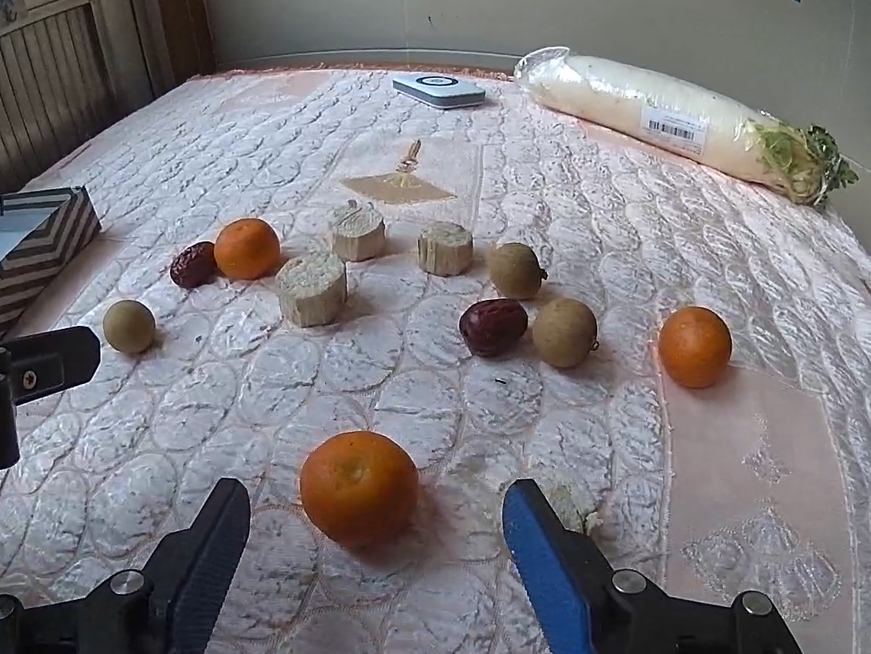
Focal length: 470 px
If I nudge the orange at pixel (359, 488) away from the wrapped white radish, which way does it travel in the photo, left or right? Left.
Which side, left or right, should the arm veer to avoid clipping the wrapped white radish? Left.
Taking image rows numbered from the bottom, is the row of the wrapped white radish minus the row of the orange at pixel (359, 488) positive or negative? Positive.
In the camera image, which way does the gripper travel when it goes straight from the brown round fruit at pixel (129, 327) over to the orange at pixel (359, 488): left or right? Right.
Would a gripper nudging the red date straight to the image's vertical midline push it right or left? Right.
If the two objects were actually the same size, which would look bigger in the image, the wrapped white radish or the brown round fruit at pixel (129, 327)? The brown round fruit.
